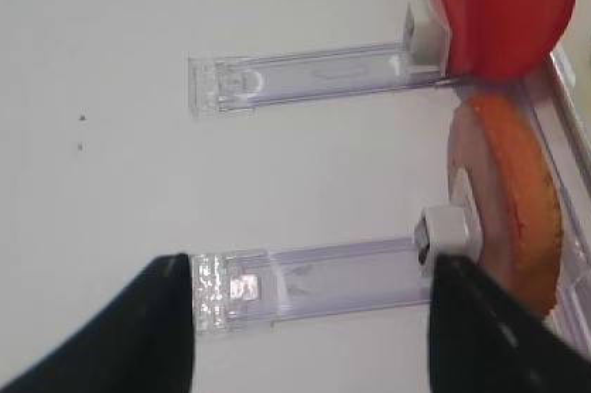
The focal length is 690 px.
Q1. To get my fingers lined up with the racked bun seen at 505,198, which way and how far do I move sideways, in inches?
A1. Right by 2.8 in.

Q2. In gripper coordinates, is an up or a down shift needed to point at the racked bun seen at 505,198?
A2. Down.

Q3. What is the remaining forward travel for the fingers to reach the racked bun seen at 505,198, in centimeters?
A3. ~11.6 cm.

